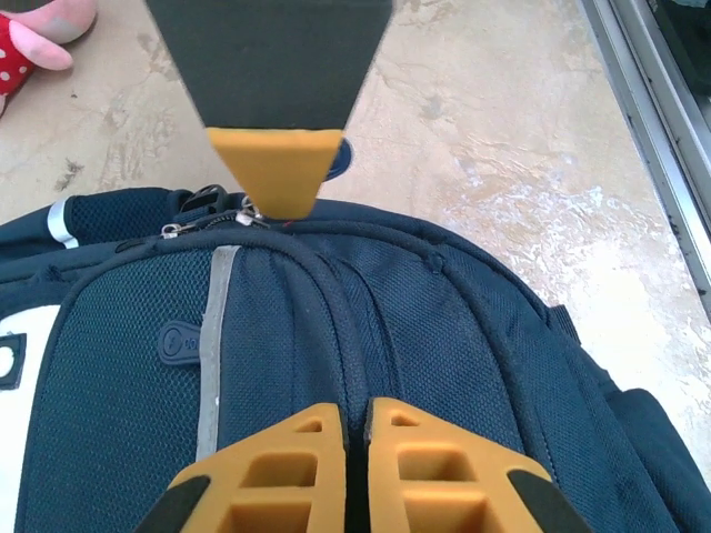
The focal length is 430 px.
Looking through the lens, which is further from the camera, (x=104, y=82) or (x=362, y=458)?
(x=104, y=82)

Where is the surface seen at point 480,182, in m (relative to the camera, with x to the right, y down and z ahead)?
(0.085, -0.053, 0.285)

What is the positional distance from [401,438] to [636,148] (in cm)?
28.2

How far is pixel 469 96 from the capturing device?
316 millimetres

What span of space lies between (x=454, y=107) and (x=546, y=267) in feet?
0.448

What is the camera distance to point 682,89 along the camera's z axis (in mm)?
280

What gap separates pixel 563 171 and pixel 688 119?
0.274 feet

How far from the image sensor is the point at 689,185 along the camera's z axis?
0.255 metres

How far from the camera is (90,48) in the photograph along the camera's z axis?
17.32 inches

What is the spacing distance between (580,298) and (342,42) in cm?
20.6

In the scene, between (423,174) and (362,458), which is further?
(423,174)

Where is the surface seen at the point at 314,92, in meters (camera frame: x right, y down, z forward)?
(-0.009, -0.043, 0.108)

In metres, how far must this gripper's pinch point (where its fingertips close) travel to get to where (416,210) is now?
0.209

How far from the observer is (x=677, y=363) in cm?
21.9

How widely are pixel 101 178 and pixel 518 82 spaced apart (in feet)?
1.115

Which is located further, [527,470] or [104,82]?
[104,82]

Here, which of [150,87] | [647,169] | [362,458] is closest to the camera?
[362,458]

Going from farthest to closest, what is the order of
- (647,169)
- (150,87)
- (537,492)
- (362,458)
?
(150,87) → (647,169) → (362,458) → (537,492)

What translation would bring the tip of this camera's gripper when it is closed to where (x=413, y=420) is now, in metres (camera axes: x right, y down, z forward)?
(0.011, -0.005, -0.013)

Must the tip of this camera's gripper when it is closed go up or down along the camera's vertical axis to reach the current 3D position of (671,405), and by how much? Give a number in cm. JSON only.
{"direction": "down", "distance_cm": 3.6}

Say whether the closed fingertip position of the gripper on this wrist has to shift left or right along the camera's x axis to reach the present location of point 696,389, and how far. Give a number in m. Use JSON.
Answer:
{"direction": "right", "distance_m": 0.171}

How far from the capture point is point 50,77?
1.425 ft

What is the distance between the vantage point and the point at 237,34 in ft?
0.324

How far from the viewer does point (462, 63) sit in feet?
1.081

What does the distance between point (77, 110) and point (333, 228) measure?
0.368 metres

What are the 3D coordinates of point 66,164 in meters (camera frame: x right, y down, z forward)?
(-0.250, -0.087, 0.377)

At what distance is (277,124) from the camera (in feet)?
0.370
